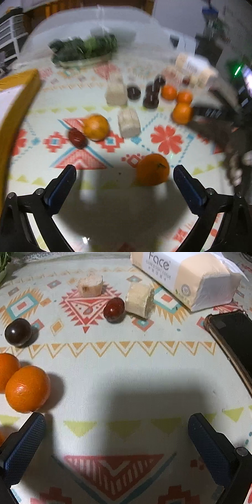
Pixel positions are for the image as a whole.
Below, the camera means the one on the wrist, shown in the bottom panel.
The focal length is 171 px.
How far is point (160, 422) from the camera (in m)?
0.11
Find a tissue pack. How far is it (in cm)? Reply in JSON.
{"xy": [183, 265], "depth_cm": 14.6}
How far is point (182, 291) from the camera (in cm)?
16.5
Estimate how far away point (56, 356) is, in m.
0.14
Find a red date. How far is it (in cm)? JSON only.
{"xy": [114, 310], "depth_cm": 15.5}
